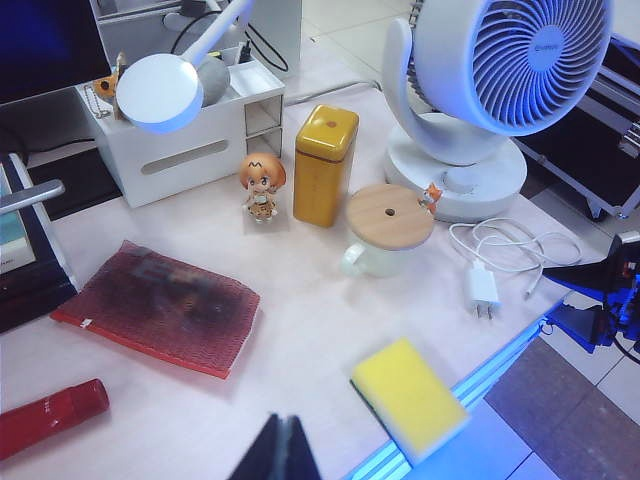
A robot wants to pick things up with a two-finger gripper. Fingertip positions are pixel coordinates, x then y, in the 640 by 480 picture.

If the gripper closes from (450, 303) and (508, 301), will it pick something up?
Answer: Yes

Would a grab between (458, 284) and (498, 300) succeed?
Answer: Yes

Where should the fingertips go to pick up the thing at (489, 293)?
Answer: [[451, 288], [499, 285]]

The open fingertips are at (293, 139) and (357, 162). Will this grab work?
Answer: Yes

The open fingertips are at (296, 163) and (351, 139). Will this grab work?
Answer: No

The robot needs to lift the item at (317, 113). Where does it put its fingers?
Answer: [[292, 137], [361, 153]]

